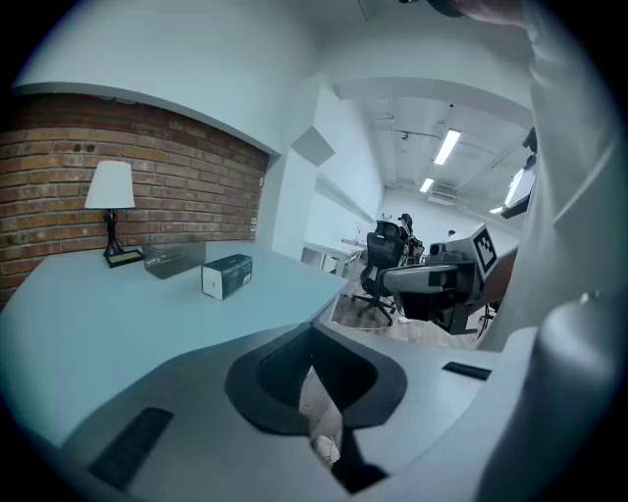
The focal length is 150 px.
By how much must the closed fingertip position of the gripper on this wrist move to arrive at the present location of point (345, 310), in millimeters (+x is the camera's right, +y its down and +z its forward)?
(377, 652, 1565)

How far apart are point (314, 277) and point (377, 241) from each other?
3.765 feet

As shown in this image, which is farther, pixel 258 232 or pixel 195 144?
pixel 258 232

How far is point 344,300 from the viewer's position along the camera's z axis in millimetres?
1895

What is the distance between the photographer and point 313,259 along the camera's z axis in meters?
2.09

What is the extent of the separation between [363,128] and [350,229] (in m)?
2.02

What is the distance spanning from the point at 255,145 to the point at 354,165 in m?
1.81

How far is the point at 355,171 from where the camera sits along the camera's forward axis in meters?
2.22

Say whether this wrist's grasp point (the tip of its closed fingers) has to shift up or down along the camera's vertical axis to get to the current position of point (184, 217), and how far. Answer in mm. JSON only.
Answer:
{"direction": "up", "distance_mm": 239}

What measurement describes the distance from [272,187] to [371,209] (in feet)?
11.33

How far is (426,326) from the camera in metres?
1.53

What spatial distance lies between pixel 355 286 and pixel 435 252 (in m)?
2.33

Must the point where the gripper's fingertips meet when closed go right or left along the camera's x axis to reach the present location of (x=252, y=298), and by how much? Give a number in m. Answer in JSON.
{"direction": "left", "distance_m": 0.178}

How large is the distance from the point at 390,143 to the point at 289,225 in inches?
132.02

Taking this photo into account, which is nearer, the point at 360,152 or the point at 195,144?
the point at 195,144

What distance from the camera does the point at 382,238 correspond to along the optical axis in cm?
147.9

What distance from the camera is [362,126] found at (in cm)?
205.0

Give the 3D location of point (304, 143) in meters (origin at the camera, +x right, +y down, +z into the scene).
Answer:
(-0.064, -0.780, 0.934)

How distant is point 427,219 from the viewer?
13.790ft

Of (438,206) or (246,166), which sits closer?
(246,166)

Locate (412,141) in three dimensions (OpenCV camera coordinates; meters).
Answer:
(2.120, -2.353, 2.393)

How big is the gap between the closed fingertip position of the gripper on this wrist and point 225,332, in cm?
25.3

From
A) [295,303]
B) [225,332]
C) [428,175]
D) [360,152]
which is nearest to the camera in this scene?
[225,332]

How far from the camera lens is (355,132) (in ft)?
6.17

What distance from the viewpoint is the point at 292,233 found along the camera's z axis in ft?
4.00

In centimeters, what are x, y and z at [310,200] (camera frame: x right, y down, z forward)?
(-2.6, -45.9, 129.5)

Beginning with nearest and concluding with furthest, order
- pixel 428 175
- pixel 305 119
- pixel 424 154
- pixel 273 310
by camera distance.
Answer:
pixel 273 310
pixel 305 119
pixel 424 154
pixel 428 175
